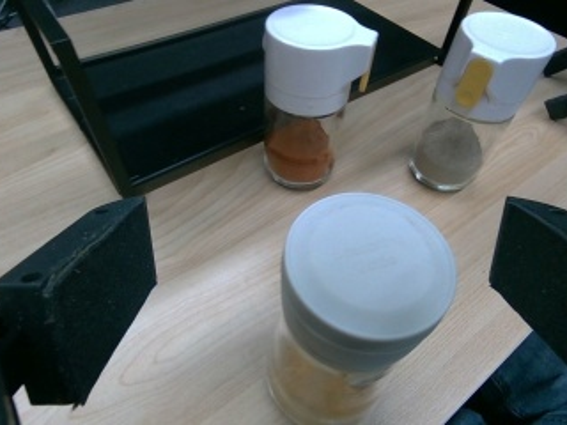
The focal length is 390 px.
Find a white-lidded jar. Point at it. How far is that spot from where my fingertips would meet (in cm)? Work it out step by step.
Where the fingertips would meet: pixel (326, 219), depth ≈ 11.2 cm
White-lidded jar: pixel (369, 270), depth ≈ 12.2 cm
Forward = object depth - fingertip depth = 12.2 - 11.2 = 1.0 cm
Right of the fingertips ≈ 1.5 cm
Down from the fingertips ≈ 1.6 cm
Total distance = √(forward² + right² + down²) = √(1.0² + 1.5² + 1.6²) = 2.4 cm
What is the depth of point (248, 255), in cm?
28.4
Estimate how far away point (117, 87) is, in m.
0.380
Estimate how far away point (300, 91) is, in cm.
24.3
